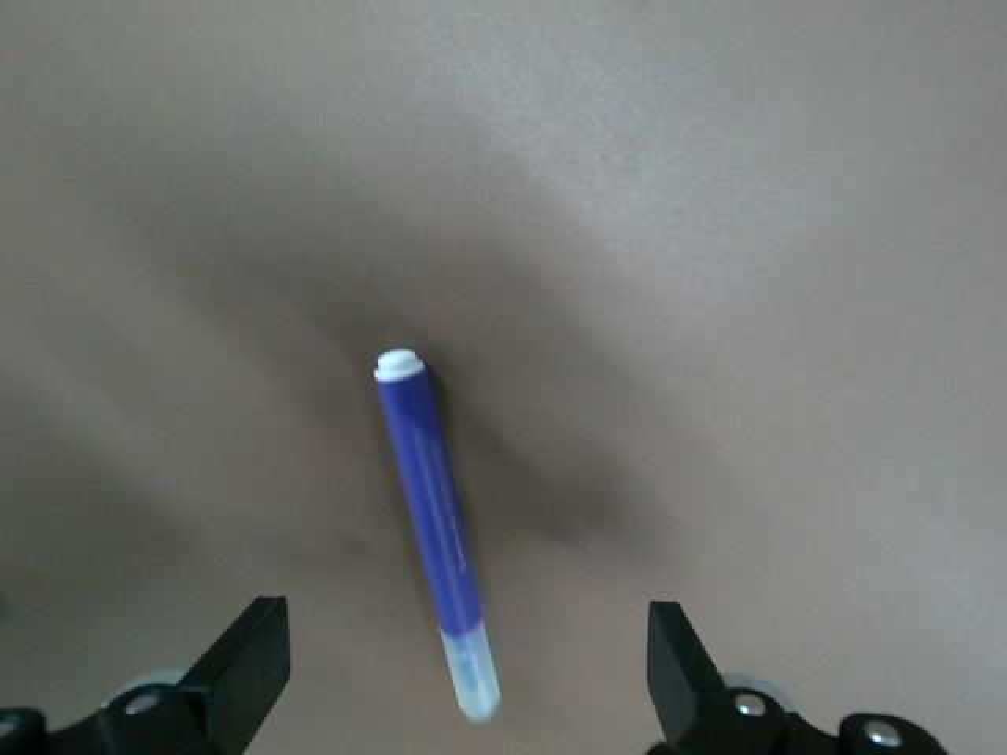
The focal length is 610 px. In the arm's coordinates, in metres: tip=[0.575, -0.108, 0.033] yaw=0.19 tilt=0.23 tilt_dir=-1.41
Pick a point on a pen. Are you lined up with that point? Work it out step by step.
Pen: at (433, 521)
Spot straight below the gripper: (477, 531)
Gap right in the image ≈ -0.014 m
Gap up in the image ≈ 0.008 m
Image right, in the arm's axes = (cos(yaw), sin(yaw)) = (cos(0.19), sin(0.19)) = (0.982, 0.189)
Image up, in the arm's axes = (-sin(yaw), cos(yaw)) = (-0.189, 0.982)
Move = gap right · image right + gap up · image up = -0.014 · (0.982, 0.189) + 0.008 · (-0.189, 0.982) = (-0.015, 0.005) m
Target = tip + move = (0.575, -0.108) + (-0.015, 0.005) = (0.560, -0.103) m
Distance to move = √((-0.015)² + 0.005²) = 0.016 m
Lined up (within 0.02 m)? 0.016 < 0.02, so yes
